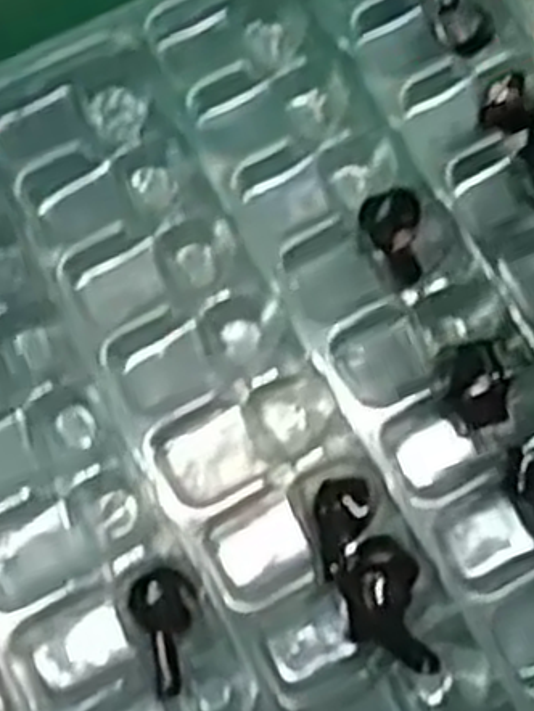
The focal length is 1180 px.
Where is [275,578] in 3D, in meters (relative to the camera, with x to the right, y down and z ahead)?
(0.002, 0.052, 0.285)

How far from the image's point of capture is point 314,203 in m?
0.31

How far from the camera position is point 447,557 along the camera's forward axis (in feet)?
0.93

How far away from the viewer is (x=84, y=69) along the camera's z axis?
325mm

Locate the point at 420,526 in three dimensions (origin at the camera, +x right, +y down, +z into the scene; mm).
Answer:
(36, 39, 282)

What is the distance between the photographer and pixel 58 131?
313 mm

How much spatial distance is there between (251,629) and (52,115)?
14.3cm

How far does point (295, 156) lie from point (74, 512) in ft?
0.35

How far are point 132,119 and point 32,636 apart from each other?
0.14m

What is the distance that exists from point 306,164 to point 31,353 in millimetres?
88

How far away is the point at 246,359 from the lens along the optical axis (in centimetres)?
31.7

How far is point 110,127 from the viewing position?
326 mm

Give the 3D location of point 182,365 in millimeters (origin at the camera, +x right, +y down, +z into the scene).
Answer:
(-22, 2, 302)

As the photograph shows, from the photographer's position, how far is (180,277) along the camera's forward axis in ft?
1.04

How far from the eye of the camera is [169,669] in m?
0.28

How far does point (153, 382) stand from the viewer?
0.978 ft
